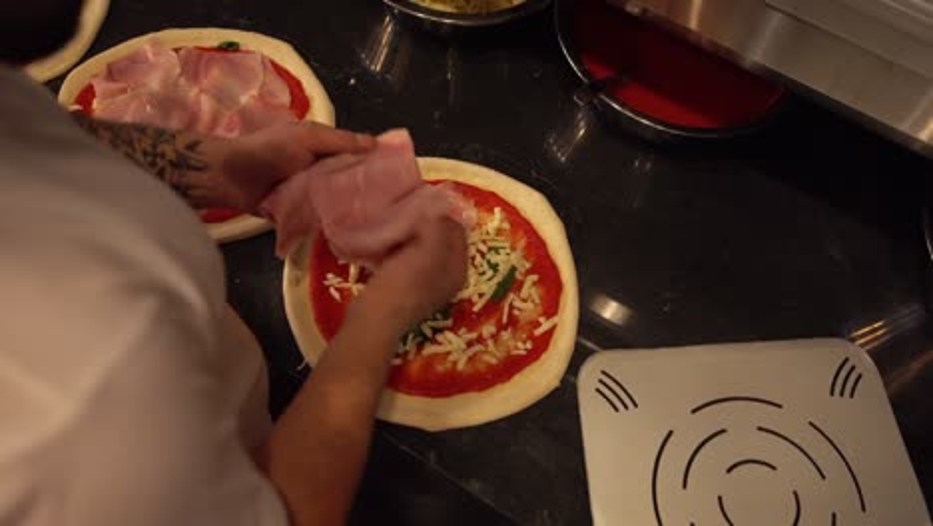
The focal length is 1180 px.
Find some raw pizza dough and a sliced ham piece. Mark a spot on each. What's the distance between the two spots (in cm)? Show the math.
Raw pizza dough: pixel (497, 393), depth ≈ 117.0 cm
Sliced ham piece: pixel (361, 202), depth ≈ 118.1 cm
Difference across the image ≈ 23.3 cm
Depth difference = 118.1 - 117.0 = 1.1 cm
Straight-line distance = sqrt(difference across the image^2 + depth difference^2) = sqrt(23.3^2 + 1.1^2) = 23.3 cm
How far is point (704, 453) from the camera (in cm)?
113.1
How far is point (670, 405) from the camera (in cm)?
115.6
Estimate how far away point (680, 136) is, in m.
1.24
